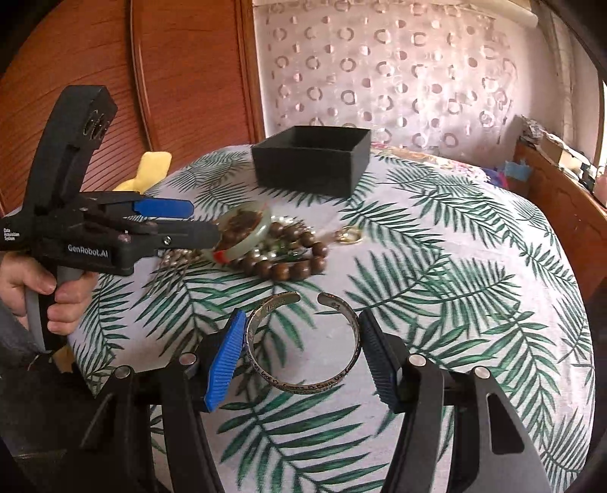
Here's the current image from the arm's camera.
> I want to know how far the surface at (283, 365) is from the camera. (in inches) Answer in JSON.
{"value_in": 5.0}
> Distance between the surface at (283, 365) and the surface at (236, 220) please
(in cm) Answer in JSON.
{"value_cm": 13.2}
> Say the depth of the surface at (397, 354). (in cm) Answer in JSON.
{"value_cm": 7.8}
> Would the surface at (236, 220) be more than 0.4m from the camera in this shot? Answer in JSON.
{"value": false}
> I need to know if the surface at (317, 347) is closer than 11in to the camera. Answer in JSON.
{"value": true}
